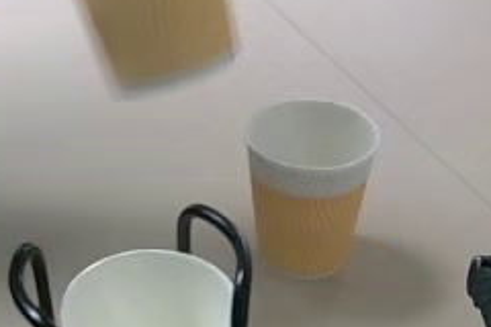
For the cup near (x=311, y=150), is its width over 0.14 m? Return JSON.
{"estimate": false}
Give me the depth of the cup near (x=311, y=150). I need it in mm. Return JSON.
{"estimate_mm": 463}
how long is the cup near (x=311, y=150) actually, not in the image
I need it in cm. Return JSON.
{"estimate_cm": 10}
